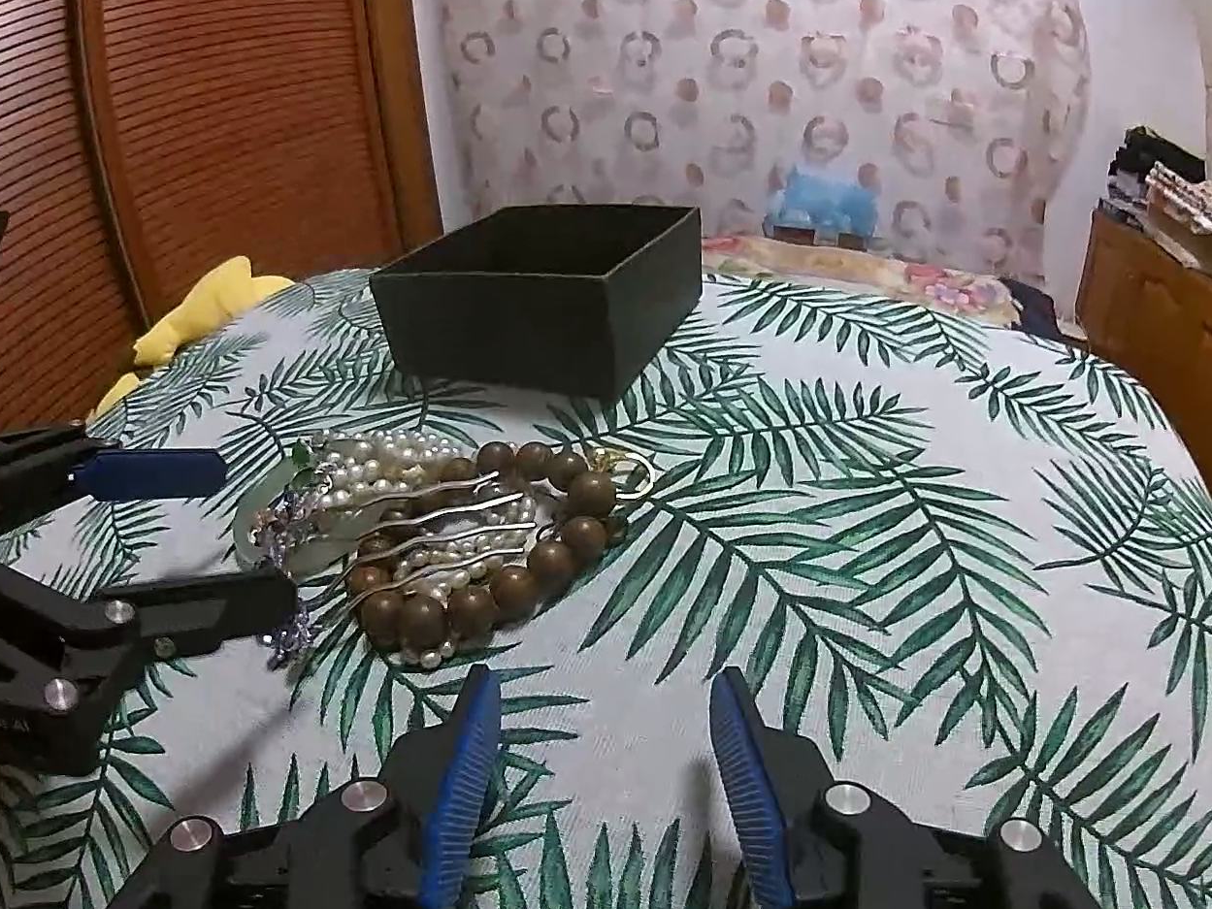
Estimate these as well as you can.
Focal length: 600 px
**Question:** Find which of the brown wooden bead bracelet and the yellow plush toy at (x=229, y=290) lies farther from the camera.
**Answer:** the yellow plush toy

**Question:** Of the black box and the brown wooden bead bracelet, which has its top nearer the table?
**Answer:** the brown wooden bead bracelet

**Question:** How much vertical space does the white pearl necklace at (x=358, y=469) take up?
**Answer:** 2.1 cm

